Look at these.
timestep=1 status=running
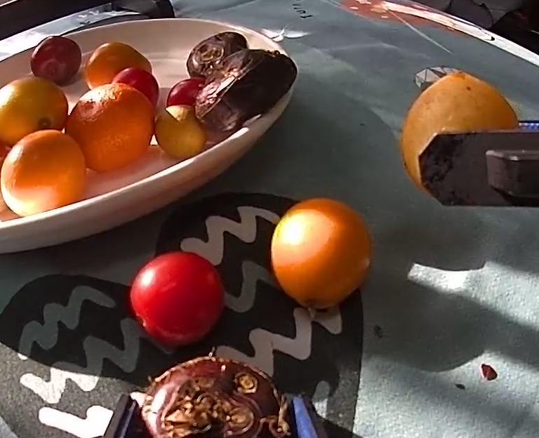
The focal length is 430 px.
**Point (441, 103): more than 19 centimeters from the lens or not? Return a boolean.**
false

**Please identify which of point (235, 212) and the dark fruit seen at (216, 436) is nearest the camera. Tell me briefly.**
That would be the dark fruit seen at (216, 436).

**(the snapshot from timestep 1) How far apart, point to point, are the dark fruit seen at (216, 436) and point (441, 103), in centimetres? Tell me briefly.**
About 10.5 centimeters apart.

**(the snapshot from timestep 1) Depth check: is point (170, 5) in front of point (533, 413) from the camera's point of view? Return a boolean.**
false

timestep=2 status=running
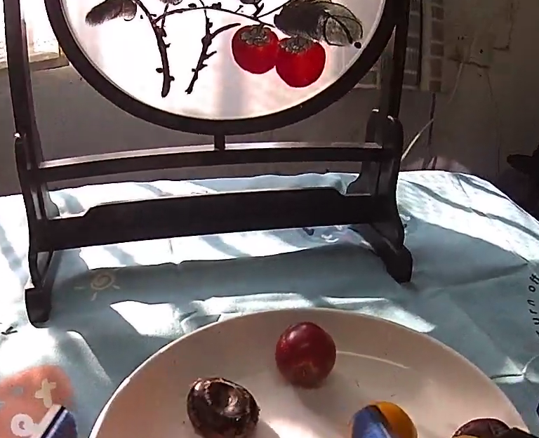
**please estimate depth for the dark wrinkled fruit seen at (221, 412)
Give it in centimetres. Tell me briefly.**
22.2 centimeters.

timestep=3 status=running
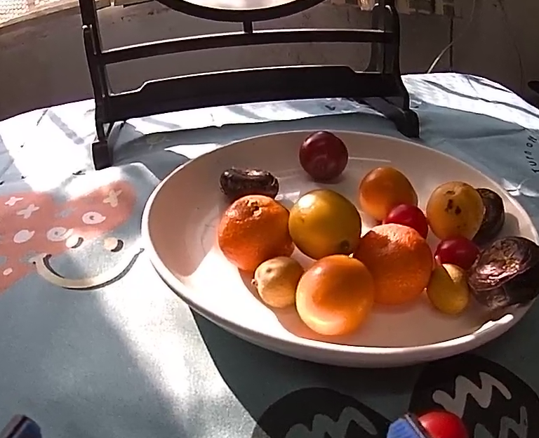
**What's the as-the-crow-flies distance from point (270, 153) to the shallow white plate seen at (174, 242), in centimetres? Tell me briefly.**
Approximately 13.9 centimeters.

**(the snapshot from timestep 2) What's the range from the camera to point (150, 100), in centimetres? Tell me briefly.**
36.7 centimeters or so.

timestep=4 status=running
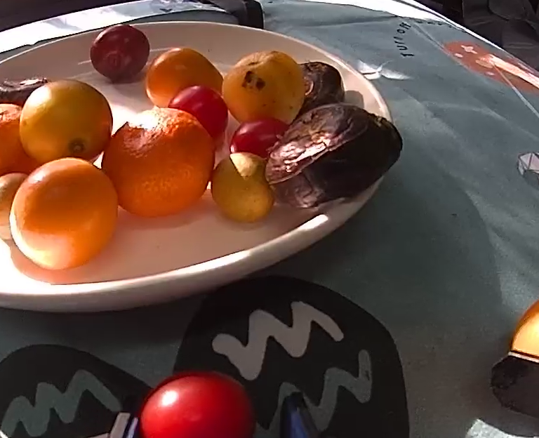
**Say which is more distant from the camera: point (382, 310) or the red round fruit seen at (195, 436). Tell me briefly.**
Farther: point (382, 310)

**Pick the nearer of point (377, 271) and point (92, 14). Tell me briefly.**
Point (377, 271) is closer.

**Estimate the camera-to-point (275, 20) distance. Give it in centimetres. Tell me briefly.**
41.5 centimeters or so.

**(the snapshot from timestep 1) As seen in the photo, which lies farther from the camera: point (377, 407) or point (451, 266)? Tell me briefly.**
Point (451, 266) lies farther out.

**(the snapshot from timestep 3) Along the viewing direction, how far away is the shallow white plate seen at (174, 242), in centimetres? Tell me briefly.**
It's 26.4 centimeters away.

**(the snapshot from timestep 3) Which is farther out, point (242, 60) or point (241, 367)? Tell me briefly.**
My answer is point (242, 60).

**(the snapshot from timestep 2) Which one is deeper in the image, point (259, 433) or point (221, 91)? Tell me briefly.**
point (221, 91)

